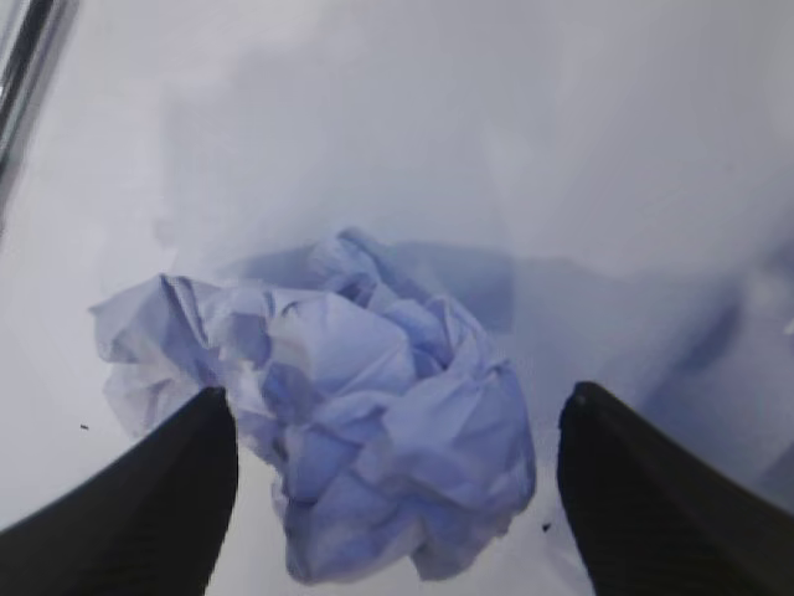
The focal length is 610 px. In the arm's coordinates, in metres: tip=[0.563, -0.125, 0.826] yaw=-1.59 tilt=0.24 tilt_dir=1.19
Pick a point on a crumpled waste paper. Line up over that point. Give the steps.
Crumpled waste paper: at (374, 410)
Where the gripper would land: (393, 401)
Gap right in the picture ≈ 0.002 m
Gap up in the picture ≈ 0.012 m
Picture right, in the arm's axes = (cos(yaw), sin(yaw)) = (cos(-1.59), sin(-1.59)) = (-0.019, -1.000)
Picture up, in the arm's axes = (-sin(yaw), cos(yaw)) = (1.000, -0.019)
Move = gap right · picture right + gap up · picture up = 0.002 · (-0.019, -1.000) + 0.012 · (1.000, -0.019) = (0.012, -0.002) m
Goal = tip + move = (0.563, -0.125) + (0.012, -0.002) = (0.575, -0.127) m
Distance to move = √(0.012² + (-0.002)²) = 0.012 m
Already lined up (within 0.02 m)? 0.012 < 0.02, so yes
